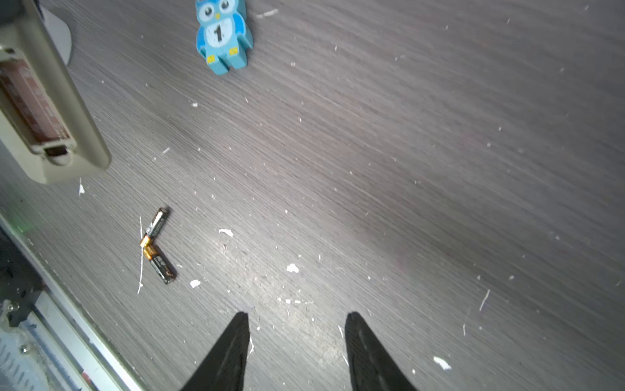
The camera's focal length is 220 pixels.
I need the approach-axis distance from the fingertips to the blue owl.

roughly 196 millimeters

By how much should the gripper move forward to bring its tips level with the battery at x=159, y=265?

roughly 114 millimeters

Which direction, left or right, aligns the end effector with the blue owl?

left

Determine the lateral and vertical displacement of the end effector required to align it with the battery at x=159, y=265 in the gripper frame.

left 142 millimeters and down 73 millimeters

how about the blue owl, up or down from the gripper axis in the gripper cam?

up

